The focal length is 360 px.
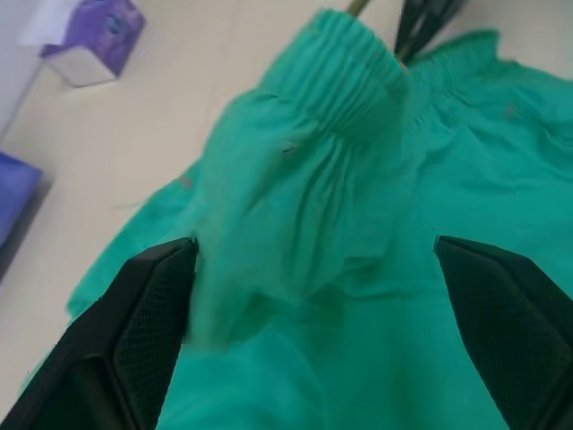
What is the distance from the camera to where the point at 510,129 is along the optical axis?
21.7 centimetres

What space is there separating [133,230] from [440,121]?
0.804ft

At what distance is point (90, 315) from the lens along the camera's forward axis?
63mm

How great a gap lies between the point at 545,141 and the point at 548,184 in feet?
0.09

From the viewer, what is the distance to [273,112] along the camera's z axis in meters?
0.10

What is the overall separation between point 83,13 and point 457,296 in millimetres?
545

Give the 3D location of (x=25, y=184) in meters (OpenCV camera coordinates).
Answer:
(-0.291, -0.037, 0.387)

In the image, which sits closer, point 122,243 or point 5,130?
point 122,243

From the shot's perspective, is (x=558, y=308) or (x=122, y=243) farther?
(x=122, y=243)

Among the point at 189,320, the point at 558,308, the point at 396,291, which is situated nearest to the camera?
the point at 558,308

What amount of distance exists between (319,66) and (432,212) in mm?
143

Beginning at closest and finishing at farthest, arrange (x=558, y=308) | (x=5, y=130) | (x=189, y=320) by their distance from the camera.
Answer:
(x=558, y=308) < (x=189, y=320) < (x=5, y=130)

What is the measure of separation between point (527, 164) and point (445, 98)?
71 millimetres

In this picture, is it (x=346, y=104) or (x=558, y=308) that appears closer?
(x=558, y=308)

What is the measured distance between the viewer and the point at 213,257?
9.0 cm

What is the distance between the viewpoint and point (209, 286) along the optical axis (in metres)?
0.09

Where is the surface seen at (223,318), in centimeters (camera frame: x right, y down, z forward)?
(-1.6, 2.6, 9.1)

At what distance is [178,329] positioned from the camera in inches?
3.29

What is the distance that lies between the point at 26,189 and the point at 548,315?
0.47 metres

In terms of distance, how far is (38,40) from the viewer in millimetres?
454

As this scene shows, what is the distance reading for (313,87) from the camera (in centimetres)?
9.9

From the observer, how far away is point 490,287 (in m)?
0.08

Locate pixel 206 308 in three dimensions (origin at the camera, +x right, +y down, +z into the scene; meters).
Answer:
(-0.020, 0.023, 0.089)
